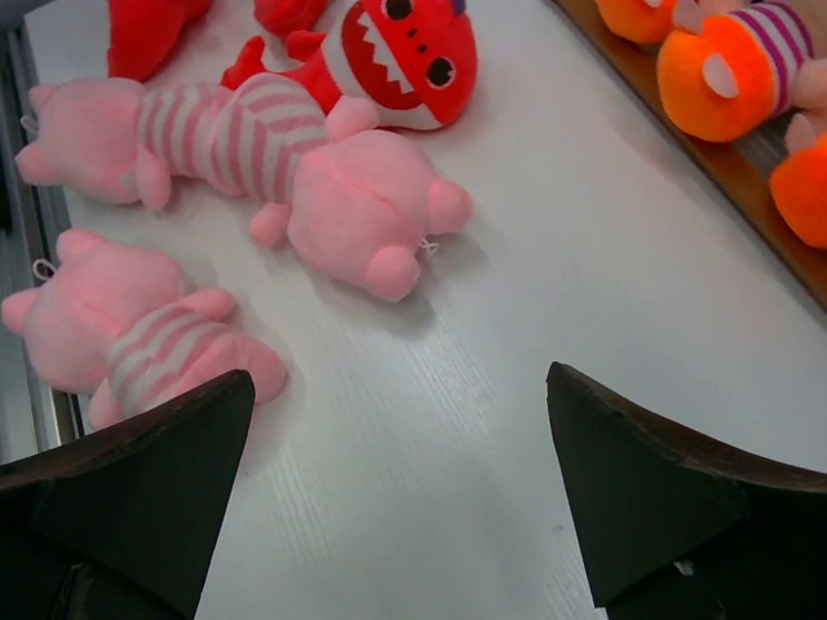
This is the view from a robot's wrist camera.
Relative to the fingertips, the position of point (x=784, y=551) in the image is lower.
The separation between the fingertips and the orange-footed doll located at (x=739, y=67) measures 31.1 centimetres.
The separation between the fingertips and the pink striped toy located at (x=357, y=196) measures 20.8 centimetres.
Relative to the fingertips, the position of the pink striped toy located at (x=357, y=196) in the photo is higher.
